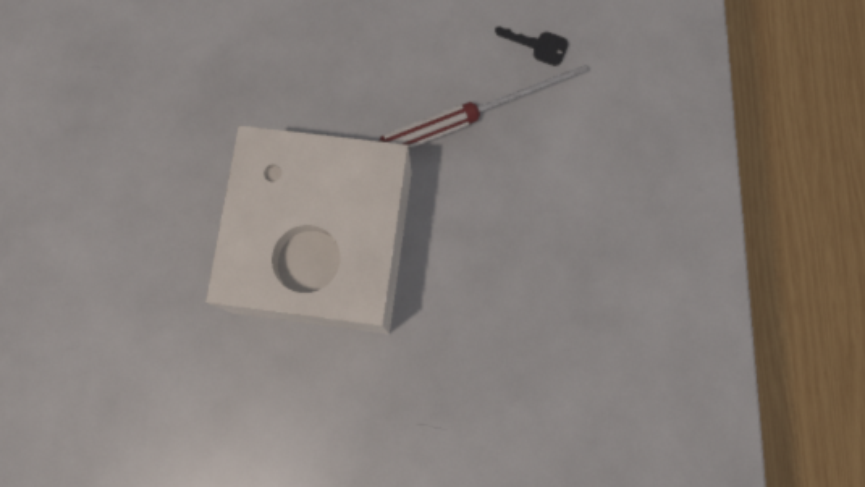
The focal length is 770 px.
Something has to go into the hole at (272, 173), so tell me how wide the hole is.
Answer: 0.01 m
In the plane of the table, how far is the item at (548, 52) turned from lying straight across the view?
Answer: 22 deg
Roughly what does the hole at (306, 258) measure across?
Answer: 0.04 m
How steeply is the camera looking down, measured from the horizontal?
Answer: 79 deg
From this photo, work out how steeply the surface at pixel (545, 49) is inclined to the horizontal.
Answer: 1 deg
